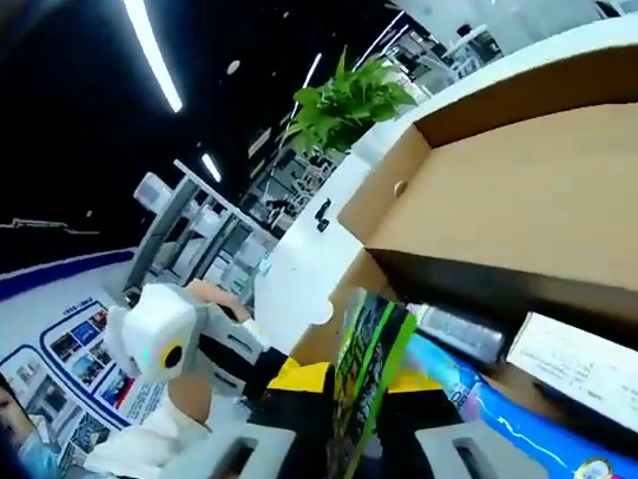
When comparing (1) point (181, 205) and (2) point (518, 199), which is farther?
(1) point (181, 205)

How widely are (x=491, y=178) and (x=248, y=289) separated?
2.27 metres

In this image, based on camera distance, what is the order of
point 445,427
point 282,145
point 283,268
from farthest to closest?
1. point 282,145
2. point 283,268
3. point 445,427

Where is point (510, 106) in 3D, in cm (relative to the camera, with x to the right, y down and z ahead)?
(15.6, -11.7, 14.0)

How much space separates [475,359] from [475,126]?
20.6 cm

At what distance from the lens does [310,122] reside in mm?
592

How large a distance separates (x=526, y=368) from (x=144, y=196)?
269.1 centimetres

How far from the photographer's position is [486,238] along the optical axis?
10.9 centimetres

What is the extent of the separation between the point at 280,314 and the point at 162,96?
2.51m

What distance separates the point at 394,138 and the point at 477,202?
1.760ft

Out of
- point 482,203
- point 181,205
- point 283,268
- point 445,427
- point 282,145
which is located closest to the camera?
point 445,427

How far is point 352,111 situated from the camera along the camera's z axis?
1.803ft

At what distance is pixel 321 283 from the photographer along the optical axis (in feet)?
1.80

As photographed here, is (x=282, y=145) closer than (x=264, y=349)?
No

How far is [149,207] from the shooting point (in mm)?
2027

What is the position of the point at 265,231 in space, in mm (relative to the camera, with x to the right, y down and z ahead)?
(-495, -74, 2287)

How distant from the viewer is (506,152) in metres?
0.14

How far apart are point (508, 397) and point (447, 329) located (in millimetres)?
73

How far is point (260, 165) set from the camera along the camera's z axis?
5.11 metres

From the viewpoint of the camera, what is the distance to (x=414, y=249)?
0.531 feet

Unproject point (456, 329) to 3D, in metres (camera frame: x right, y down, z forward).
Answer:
(0.099, 0.065, 0.151)

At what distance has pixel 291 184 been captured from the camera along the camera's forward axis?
519.9 cm
